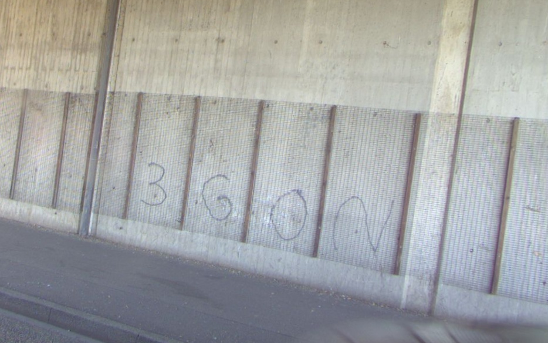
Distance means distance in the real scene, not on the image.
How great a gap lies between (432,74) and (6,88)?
746cm

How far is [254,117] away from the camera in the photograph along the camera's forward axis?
858 cm

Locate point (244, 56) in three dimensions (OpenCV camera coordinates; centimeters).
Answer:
(-46, -164, 870)

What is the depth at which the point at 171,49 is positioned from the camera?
9143 mm

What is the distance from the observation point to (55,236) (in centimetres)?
908

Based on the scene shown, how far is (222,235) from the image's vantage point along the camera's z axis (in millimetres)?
8621

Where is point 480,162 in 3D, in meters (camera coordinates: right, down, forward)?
(2.41, -0.10, 7.56)

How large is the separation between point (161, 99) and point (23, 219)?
3.50 m

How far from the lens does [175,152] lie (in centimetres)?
898

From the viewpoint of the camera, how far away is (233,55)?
8.76m

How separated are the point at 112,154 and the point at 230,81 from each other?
235 centimetres

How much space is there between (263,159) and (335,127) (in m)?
1.11

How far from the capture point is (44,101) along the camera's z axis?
9983mm

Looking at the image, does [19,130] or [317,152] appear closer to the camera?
[317,152]

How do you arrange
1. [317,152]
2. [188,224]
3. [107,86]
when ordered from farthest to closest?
1. [107,86]
2. [188,224]
3. [317,152]

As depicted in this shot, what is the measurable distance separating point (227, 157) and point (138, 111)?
175 centimetres

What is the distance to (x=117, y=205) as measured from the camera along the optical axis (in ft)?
30.6

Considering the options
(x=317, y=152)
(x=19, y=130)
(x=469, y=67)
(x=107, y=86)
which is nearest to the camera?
(x=469, y=67)

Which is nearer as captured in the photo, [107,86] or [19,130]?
[107,86]

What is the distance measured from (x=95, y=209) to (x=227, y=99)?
2962 mm

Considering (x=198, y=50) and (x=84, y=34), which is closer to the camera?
(x=198, y=50)

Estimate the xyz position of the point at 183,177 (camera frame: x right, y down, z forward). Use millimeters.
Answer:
(-1413, 96, 8914)

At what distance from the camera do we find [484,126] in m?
7.56
